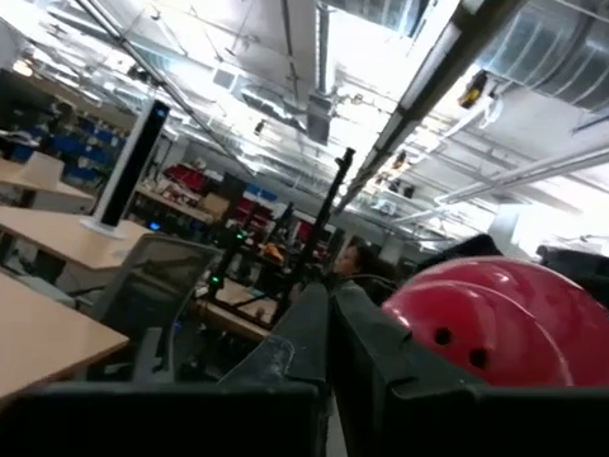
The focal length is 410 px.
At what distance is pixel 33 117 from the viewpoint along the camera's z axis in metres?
3.534

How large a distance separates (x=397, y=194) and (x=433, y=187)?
0.464 m

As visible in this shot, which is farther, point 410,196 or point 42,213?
point 410,196

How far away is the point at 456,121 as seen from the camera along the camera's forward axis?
13.081ft

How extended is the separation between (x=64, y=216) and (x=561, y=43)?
305.5 cm

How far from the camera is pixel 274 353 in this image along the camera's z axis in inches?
2.64

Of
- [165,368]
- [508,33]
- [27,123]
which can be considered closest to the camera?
[165,368]

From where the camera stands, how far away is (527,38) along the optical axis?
224.5cm

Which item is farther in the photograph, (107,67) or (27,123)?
(107,67)

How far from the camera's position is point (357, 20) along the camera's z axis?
3.151 metres

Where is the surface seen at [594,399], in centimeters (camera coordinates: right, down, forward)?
(2.5, 1.5, 3.5)

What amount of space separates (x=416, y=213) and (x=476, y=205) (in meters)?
0.751

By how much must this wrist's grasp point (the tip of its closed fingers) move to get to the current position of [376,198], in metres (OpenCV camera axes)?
(0.938, -0.415, 5.389)

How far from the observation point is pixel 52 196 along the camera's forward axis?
10.028ft

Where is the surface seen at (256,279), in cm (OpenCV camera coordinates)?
(-39.2, 42.1, 335.9)

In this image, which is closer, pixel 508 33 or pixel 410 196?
pixel 508 33

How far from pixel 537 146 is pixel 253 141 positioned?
3.332m

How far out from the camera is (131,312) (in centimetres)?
146.9

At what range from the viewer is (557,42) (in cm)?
222.2

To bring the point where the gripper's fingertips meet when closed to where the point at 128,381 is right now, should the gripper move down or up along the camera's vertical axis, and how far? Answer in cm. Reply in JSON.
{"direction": "down", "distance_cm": 54.0}

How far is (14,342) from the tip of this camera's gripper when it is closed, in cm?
110.3

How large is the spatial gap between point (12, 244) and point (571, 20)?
3970 millimetres

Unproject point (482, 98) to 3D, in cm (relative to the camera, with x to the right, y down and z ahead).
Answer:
(149.8, -109.4, 349.6)

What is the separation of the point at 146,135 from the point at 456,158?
374.5 cm

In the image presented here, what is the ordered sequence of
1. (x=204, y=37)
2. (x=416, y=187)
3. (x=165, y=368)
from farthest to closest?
(x=416, y=187), (x=204, y=37), (x=165, y=368)

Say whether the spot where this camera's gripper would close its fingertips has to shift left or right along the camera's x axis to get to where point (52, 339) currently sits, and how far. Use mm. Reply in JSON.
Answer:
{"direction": "left", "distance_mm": 652}

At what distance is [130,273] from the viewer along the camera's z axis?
1401 millimetres
